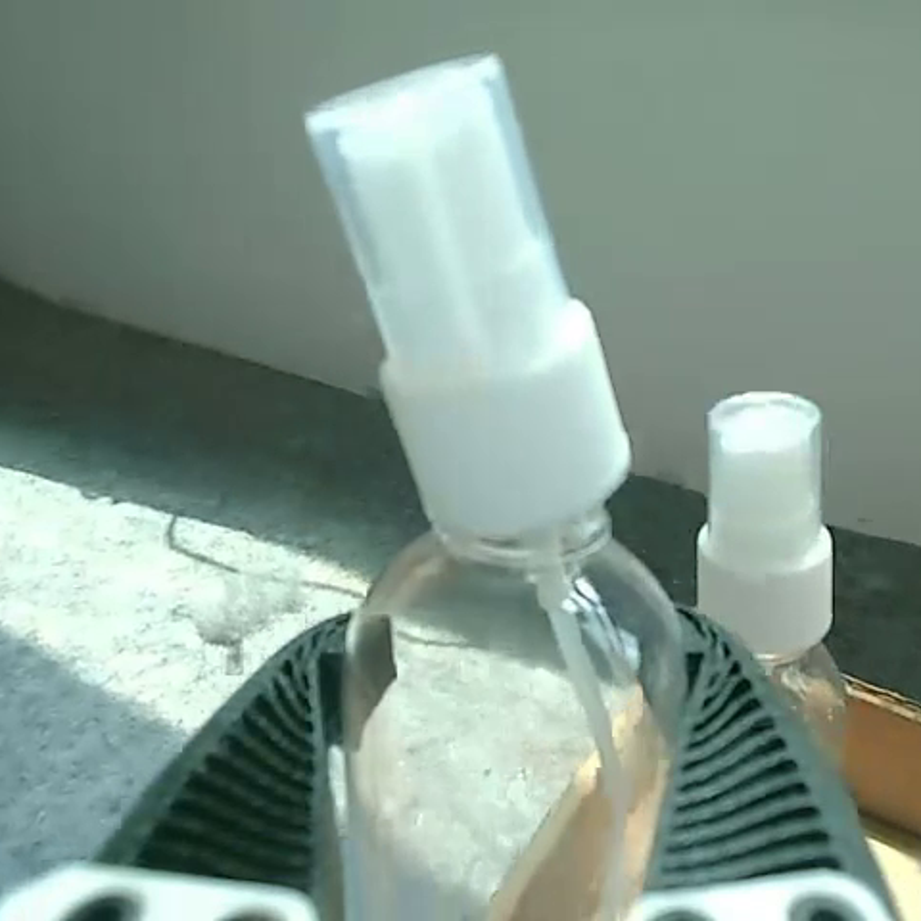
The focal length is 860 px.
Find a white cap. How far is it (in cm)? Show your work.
Position in the image: (764, 542)
Edge pixels: (765, 394), (765, 655)
Size in pixels = 655 - 394 = 261 px
Physical size ≈ 4.3 cm
Distance from the camera = focal length * physical size / size in pixels = 860 * 4.3 / 261 = 14.2 cm
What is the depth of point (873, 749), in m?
0.23
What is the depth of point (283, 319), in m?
0.47
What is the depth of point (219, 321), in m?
0.49
